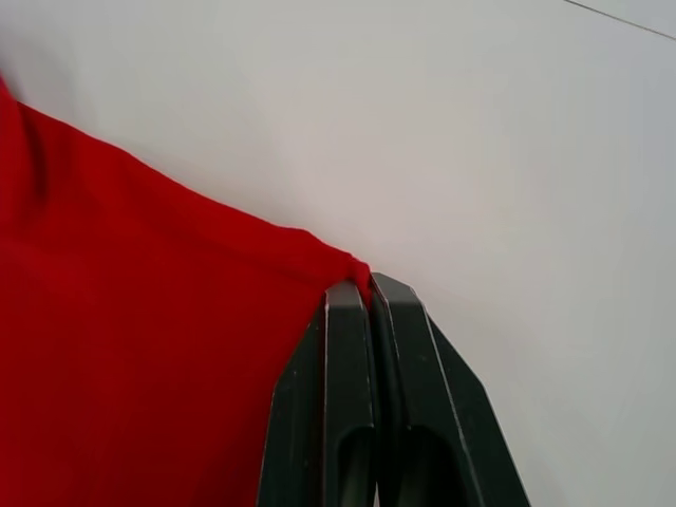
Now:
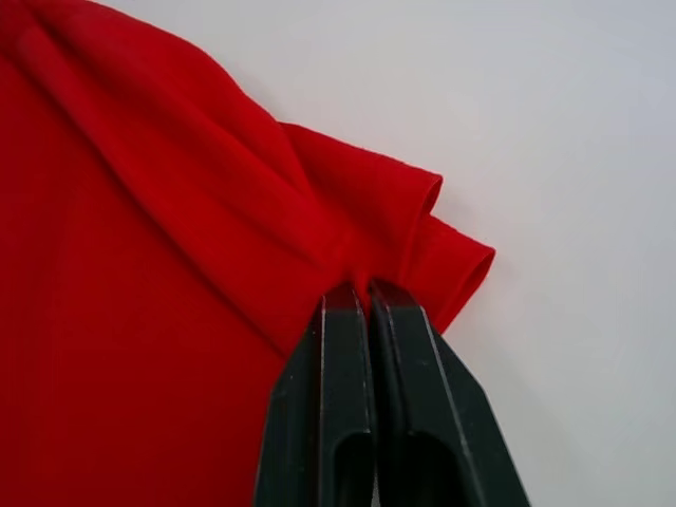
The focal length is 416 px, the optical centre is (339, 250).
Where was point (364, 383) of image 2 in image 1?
on the gripper
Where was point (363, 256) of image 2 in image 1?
moved
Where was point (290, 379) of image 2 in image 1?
on the gripper
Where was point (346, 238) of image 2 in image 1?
moved
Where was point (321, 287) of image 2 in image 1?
moved
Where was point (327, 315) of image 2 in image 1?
on the gripper
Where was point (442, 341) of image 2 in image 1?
on the gripper
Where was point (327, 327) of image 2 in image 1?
on the gripper
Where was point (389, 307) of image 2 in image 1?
on the gripper
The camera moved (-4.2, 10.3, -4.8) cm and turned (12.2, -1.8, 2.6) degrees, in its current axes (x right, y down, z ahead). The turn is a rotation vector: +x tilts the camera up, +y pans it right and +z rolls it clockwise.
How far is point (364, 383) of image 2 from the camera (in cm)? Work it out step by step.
Match in image 1: it moves with the camera, so can't triangulate
Estimated depth ~ 6.0 cm
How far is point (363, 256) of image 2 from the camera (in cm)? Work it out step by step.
Match in image 1: it moved, so can't triangulate
Estimated depth ~ 10.1 cm
